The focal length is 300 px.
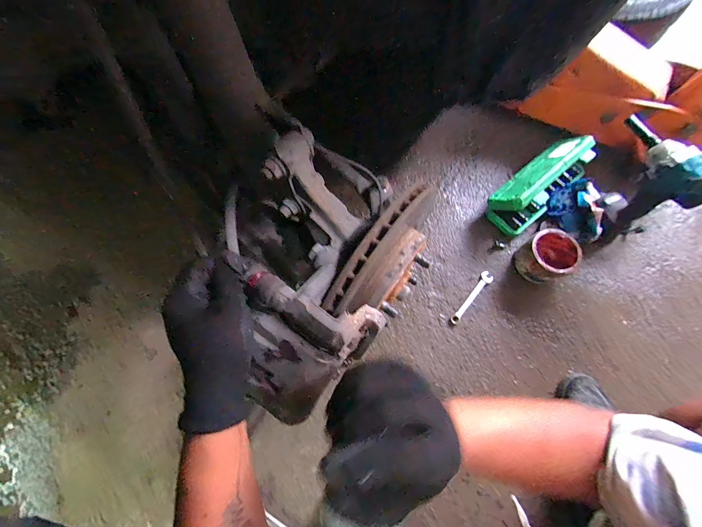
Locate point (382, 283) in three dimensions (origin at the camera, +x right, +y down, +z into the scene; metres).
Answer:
(0.033, 0.021, 0.304)

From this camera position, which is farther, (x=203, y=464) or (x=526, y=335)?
(x=526, y=335)

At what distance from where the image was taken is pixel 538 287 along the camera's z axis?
26.74 inches

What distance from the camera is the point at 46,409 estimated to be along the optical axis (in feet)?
1.987

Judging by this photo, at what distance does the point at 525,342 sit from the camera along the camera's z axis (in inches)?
25.53

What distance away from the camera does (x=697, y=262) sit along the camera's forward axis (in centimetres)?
71.0

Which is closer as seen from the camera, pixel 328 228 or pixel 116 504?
pixel 328 228

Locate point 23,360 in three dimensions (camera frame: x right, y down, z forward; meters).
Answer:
(-0.698, 0.207, 0.636)

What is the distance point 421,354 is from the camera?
2.083 feet

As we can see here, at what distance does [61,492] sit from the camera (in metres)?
0.553

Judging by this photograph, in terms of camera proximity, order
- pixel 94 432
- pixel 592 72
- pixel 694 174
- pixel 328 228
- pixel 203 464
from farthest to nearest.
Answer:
1. pixel 592 72
2. pixel 94 432
3. pixel 694 174
4. pixel 328 228
5. pixel 203 464

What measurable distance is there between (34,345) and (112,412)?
0.791 feet

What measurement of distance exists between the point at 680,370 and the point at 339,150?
2.919 feet

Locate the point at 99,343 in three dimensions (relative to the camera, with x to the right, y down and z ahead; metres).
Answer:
(-0.548, 0.173, 0.648)

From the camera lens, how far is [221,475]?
224mm

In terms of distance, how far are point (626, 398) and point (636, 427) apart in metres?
0.455

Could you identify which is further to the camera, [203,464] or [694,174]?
[694,174]

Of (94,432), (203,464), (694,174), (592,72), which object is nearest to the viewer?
(203,464)

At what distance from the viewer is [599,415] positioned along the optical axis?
0.296 m

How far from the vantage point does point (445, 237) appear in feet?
2.391

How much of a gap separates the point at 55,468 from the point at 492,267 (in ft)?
3.223

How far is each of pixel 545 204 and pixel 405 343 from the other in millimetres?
470

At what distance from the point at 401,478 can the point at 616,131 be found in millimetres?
908
